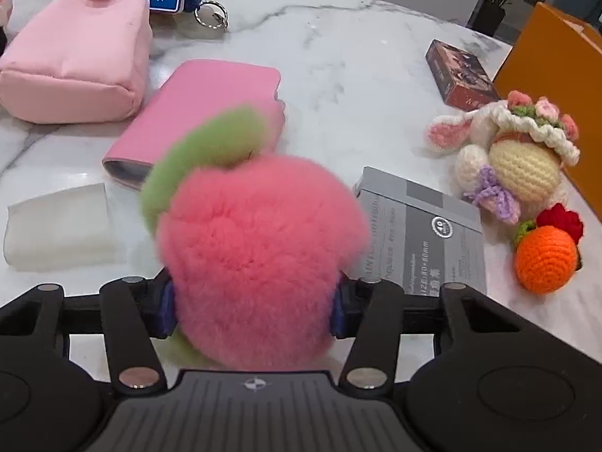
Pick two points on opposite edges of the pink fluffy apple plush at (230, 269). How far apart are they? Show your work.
True size ≈ 7.1 cm
Opposite edges: (181, 329), (318, 165)
Size in the image = √((318 − 181)² + (329 − 165)²) = 214 px
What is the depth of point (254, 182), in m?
0.121
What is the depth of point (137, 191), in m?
0.193
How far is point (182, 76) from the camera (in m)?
0.234
